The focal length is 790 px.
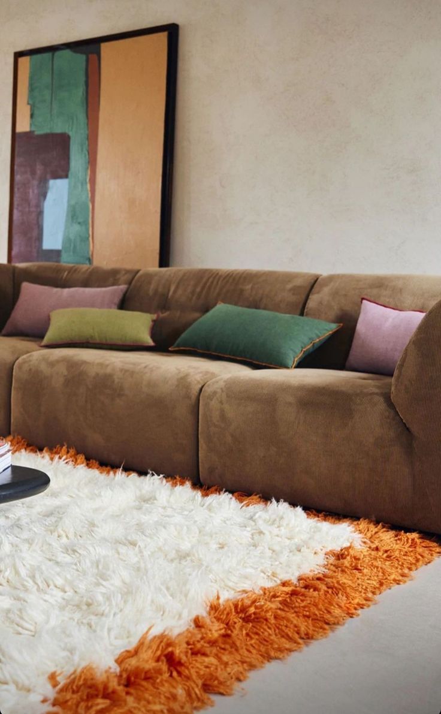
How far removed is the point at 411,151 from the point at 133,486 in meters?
2.16

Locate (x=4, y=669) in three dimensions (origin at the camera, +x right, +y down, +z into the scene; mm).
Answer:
(-369, 533, 1354)

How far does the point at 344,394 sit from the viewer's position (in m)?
2.41

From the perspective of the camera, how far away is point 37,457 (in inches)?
113

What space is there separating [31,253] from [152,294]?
1.47 meters

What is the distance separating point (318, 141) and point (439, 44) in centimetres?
72

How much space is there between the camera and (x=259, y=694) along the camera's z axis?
1369mm

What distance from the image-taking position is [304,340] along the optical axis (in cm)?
304

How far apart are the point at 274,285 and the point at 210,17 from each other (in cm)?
178

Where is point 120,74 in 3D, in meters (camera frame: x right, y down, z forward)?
(-0.58, -1.65, 4.62)

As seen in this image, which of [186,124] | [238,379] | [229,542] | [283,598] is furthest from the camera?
[186,124]

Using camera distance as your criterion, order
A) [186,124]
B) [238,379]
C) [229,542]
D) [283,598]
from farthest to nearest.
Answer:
[186,124]
[238,379]
[229,542]
[283,598]

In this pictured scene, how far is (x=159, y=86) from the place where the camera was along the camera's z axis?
4.46m

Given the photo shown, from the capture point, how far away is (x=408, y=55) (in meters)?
3.71

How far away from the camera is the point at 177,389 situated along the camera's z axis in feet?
9.11

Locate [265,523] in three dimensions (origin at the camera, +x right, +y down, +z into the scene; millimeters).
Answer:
(126, 469, 2232)

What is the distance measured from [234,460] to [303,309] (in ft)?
3.26

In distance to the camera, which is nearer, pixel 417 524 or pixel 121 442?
pixel 417 524

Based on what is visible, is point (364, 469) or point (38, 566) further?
point (364, 469)

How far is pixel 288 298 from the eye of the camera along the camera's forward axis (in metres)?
3.42

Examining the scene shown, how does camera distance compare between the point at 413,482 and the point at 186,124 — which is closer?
the point at 413,482

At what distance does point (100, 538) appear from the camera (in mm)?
2064

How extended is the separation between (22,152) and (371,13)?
7.78 ft
